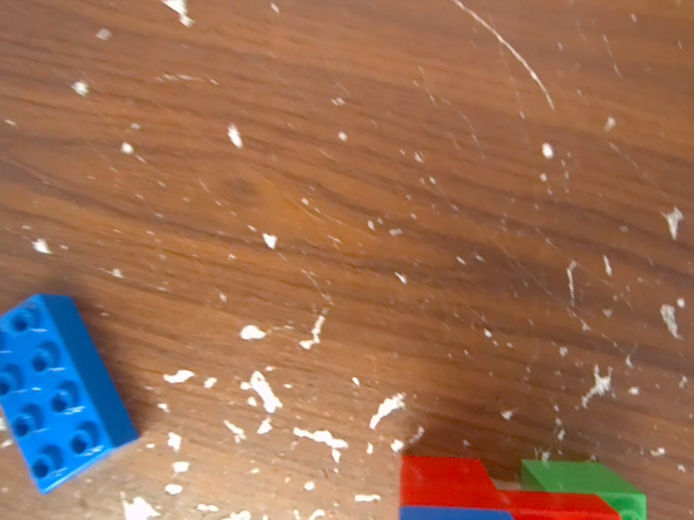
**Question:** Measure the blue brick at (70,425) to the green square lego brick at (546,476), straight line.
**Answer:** 17.7 centimeters

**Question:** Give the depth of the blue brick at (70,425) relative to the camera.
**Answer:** 19.1 centimeters

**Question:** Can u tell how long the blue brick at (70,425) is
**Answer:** 6.3 centimeters

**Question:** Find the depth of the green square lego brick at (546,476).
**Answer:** 18.4 centimeters

